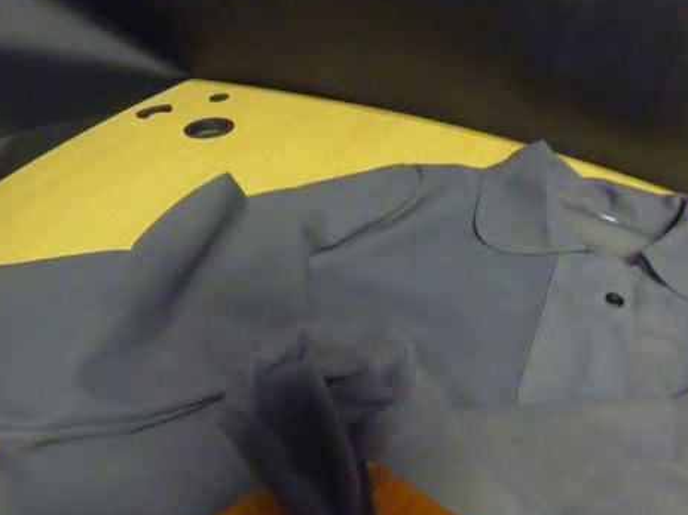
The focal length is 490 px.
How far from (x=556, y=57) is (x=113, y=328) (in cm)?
42.7

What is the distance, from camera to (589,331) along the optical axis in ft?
0.863

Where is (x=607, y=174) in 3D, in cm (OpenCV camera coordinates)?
(27.6, -10.0, 44.4)

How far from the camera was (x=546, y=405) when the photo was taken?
21.6 cm

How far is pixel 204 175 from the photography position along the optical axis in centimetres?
39.2

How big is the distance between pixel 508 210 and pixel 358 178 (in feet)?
0.397

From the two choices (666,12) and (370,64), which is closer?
(666,12)

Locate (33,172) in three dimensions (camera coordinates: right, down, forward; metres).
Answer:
(-0.304, -0.098, 0.396)

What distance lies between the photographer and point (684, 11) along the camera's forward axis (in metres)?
0.272

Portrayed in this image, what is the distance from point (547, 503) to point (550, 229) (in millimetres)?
236

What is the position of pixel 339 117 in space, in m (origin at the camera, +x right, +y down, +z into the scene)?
(-0.004, -0.169, 0.493)

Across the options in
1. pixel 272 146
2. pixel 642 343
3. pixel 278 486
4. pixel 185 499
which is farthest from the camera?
pixel 272 146

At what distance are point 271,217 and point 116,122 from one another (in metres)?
0.299

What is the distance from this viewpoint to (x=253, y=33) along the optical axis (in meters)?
0.470

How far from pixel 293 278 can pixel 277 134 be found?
9.04 inches

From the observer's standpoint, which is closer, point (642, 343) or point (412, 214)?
point (642, 343)

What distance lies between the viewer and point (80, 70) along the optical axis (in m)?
0.526

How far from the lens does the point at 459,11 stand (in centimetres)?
36.9

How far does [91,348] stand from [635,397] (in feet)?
0.990

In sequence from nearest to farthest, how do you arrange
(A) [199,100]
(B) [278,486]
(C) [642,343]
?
(B) [278,486] < (C) [642,343] < (A) [199,100]

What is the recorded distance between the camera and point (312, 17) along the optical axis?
0.426m

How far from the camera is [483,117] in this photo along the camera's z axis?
1.532 ft

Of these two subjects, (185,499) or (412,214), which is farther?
(412,214)
